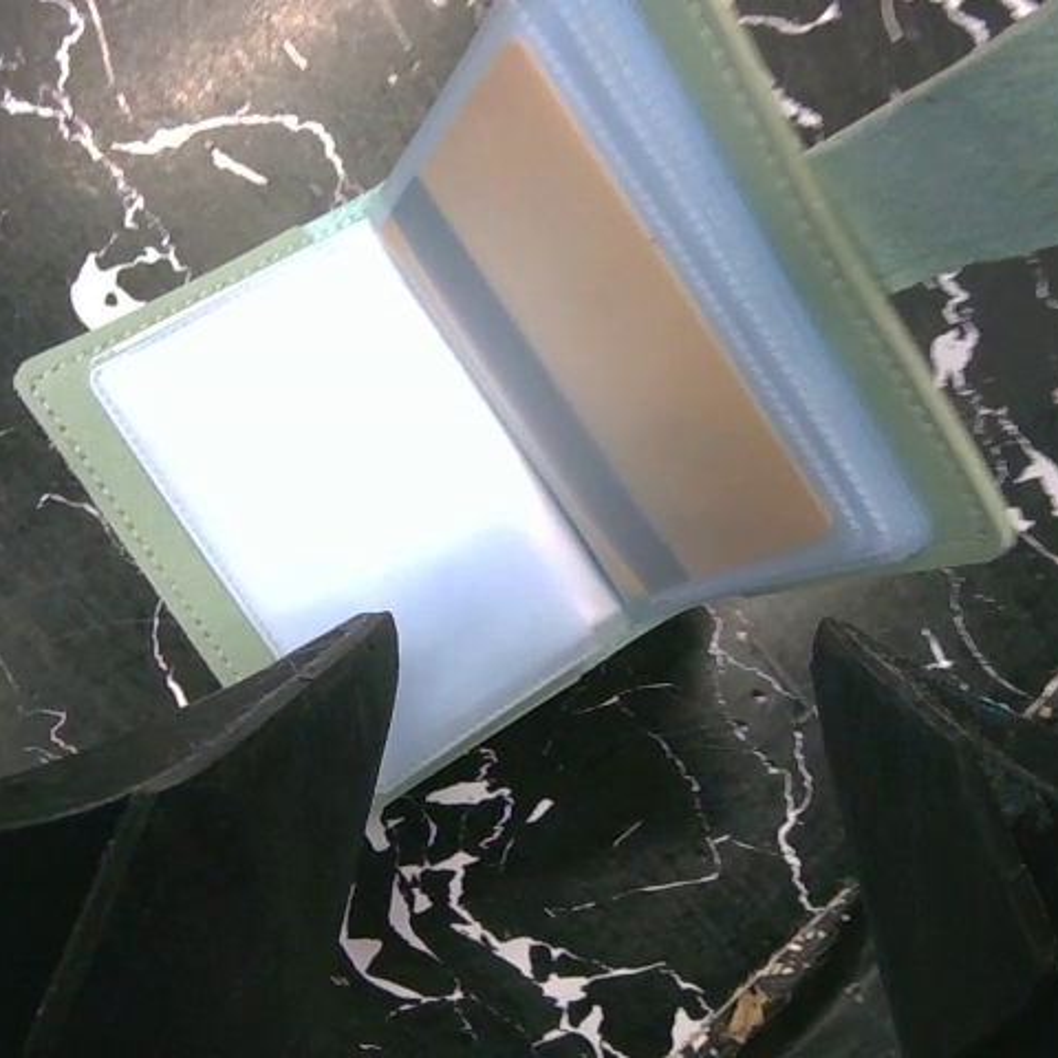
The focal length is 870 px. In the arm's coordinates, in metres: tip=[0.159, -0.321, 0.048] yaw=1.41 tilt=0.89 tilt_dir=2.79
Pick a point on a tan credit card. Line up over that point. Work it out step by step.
Tan credit card: at (583, 314)
Going straight down, the gripper lands at: (580, 627)
Gap right in the image ≈ -0.006 m
Gap up in the image ≈ 0.054 m
Image right, in the arm's axes = (cos(yaw), sin(yaw)) = (cos(1.41), sin(1.41)) = (0.160, 0.987)
Image up, in the arm's axes = (-sin(yaw), cos(yaw)) = (-0.987, 0.160)
Move = gap right × image right + gap up × image up = -0.006 × (0.160, 0.987) + 0.054 × (-0.987, 0.160) = (-0.054, 0.003) m
New position = tip + move = (0.159, -0.321) + (-0.054, 0.003) = (0.105, -0.318) m
Length of the move = √((-0.054)² + 0.003²) = 0.054 m
Lined up to begin with (within 0.02 m)? 0.054 ≥ 0.02, so no
